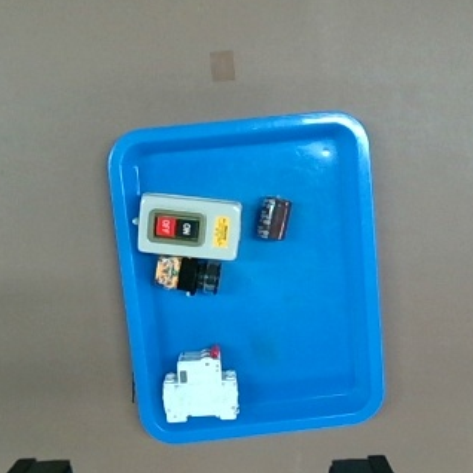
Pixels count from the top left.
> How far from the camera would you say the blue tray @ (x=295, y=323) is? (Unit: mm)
633 millimetres
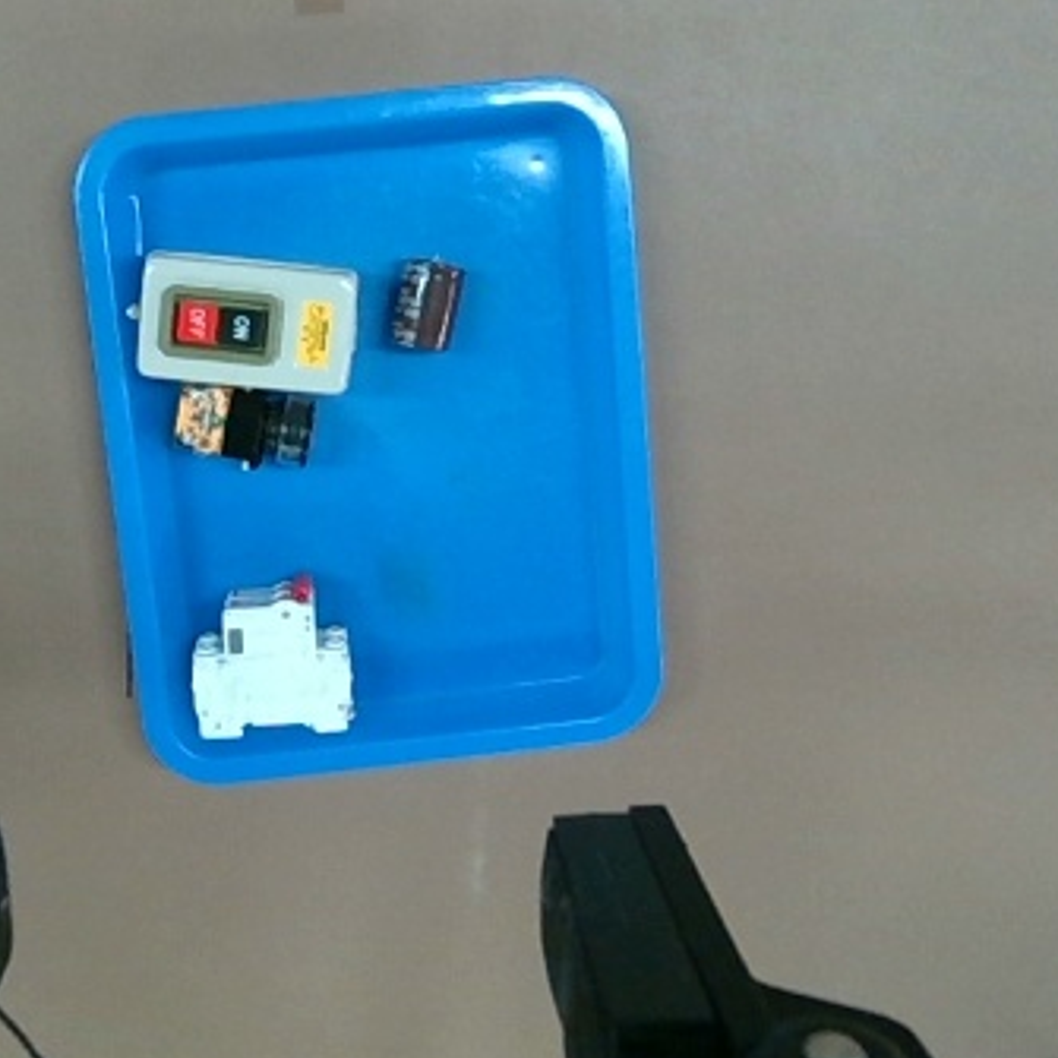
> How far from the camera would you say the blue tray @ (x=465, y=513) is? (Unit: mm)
632 millimetres
